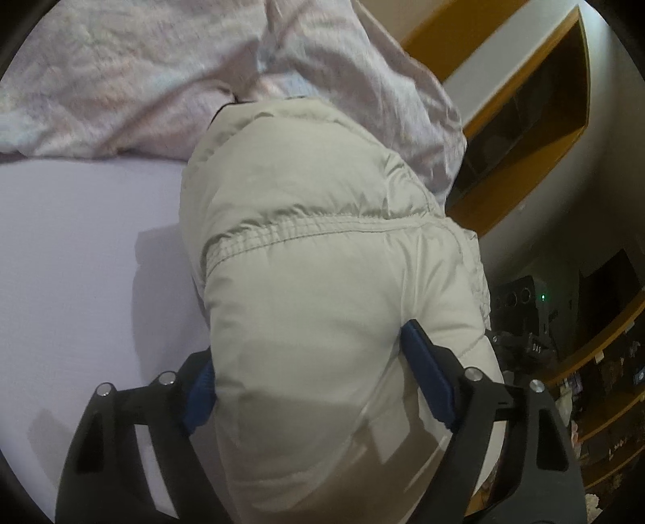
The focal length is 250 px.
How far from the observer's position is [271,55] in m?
0.255

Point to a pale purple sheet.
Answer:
(81,242)

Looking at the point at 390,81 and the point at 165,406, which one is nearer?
the point at 165,406

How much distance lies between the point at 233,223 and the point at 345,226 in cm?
4.7

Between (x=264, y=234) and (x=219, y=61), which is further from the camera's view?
(x=219, y=61)

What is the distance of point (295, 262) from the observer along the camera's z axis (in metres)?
0.092

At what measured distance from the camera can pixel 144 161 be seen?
0.204 m

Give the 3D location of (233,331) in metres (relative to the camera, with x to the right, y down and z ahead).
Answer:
(-0.032, 0.025, 0.084)

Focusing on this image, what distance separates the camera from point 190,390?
0.218ft

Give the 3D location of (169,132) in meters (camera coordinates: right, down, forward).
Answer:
(-0.178, -0.155, 0.221)

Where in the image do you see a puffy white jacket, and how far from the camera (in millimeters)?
[323, 258], 96 millimeters

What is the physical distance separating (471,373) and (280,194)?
10.1 cm

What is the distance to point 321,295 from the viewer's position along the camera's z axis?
92 millimetres

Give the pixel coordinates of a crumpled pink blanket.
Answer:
[121,81]

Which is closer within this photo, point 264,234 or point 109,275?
point 264,234

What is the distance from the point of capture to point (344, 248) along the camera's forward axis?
101 millimetres

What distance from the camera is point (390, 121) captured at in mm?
352

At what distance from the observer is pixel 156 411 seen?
2.04 inches

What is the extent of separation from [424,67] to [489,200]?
139.2 centimetres
